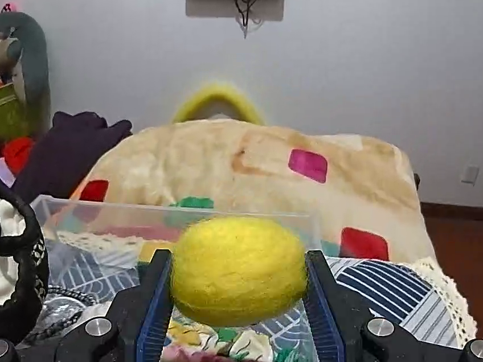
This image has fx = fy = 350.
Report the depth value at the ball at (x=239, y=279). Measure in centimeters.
The ball at (x=239, y=279) appears at a camera distance of 9.4 cm.
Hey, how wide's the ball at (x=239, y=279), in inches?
Measured across, the ball at (x=239, y=279) comes to 1.6 in.
